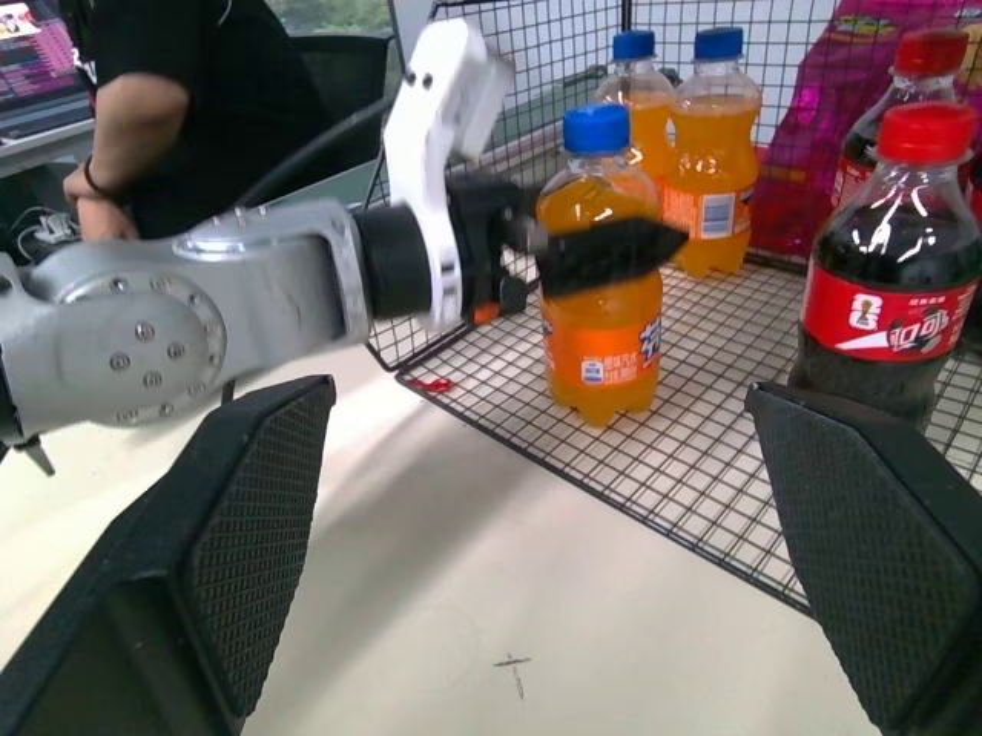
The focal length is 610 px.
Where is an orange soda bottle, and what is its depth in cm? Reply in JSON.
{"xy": [711, 180], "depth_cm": 40.1}
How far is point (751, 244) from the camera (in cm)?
46.7
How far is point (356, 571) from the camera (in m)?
0.28
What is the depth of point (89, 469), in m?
0.37
